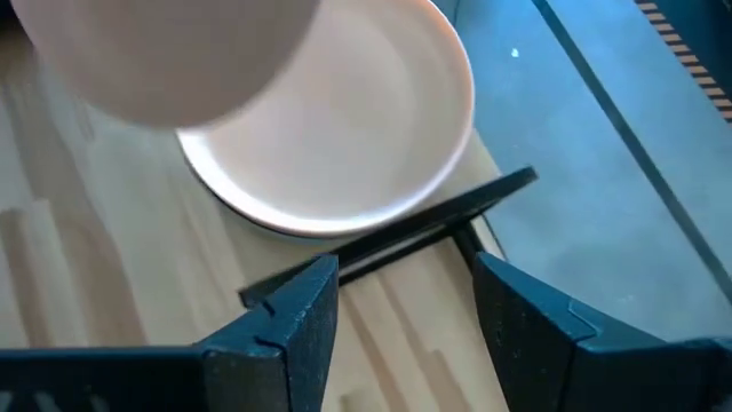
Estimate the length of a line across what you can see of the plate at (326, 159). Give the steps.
Real size ~ 17.9 cm
Edges: (244, 216), (452, 29)
Apparent size = sqrt((452 - 244)**2 + (216 - 29)**2) = 280 px
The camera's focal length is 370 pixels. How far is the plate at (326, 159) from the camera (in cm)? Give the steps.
Distance from the camera = focal length * real size / apparent size = 370 * 17.9 / 280 = 23.7 cm
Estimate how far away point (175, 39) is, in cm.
17.6
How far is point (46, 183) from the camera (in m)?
0.364
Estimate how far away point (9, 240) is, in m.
0.345
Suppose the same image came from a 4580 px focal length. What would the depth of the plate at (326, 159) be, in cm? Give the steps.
Distance from the camera = focal length * real size / apparent size = 4580 * 17.9 / 280 = 292.8 cm
